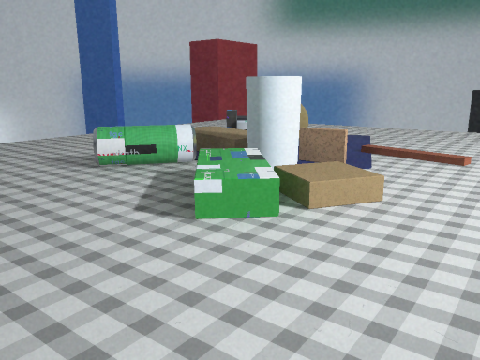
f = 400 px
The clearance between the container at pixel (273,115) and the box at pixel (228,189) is 3.5 cm.
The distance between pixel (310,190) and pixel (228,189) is 7.5 cm.
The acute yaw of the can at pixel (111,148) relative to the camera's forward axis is 76 degrees.
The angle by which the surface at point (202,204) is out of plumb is 0 degrees.
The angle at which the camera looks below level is 13 degrees.
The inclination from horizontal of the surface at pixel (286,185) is 90 degrees.
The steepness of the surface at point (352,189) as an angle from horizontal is 90 degrees.
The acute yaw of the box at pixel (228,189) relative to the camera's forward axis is 4 degrees.
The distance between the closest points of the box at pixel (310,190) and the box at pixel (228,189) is 1.0 cm.
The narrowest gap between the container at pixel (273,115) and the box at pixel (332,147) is 1.5 cm.
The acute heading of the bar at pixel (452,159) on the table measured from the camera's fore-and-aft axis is 40 degrees.
